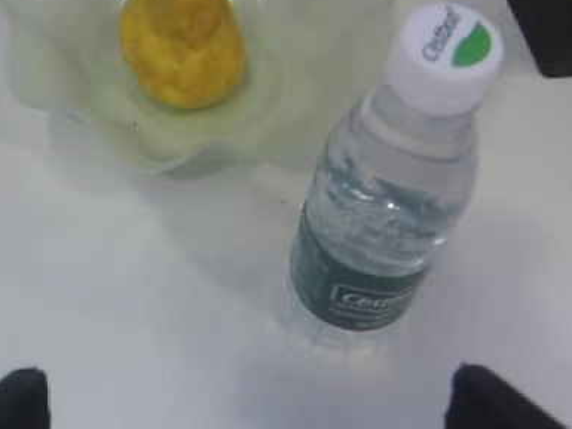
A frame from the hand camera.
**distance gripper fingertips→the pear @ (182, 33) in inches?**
11.3

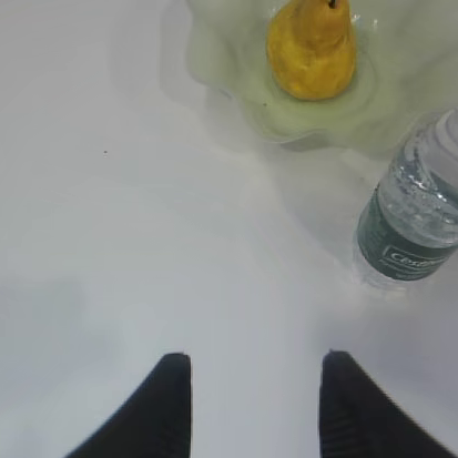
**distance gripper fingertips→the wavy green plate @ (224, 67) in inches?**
13.4

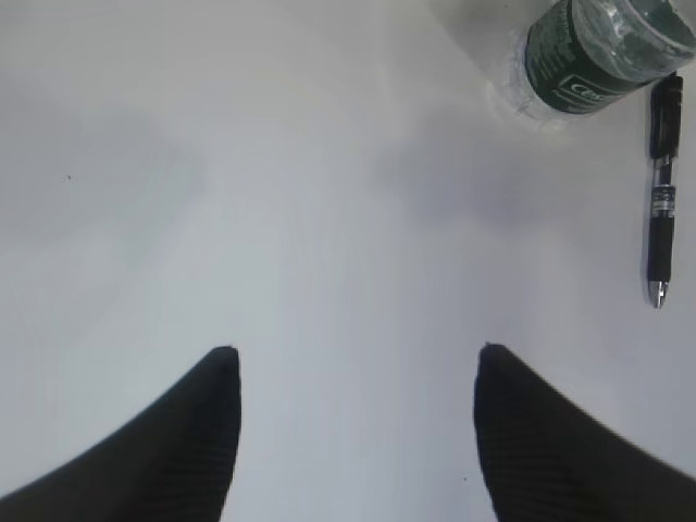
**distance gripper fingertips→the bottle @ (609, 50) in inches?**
7.7

